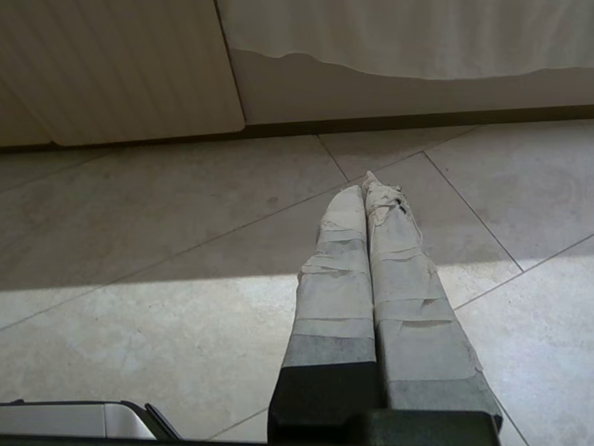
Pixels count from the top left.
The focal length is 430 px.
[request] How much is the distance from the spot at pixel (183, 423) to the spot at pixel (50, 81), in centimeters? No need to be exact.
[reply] 68cm.
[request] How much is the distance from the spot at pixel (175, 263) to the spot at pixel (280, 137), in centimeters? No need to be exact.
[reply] 38cm.
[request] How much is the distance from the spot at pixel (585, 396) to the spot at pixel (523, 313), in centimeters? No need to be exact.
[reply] 16cm.
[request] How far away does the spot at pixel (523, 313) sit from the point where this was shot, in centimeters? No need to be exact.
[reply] 74cm.
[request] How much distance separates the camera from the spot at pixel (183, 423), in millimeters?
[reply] 701mm.
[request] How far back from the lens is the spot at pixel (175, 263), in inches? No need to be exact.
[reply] 34in.
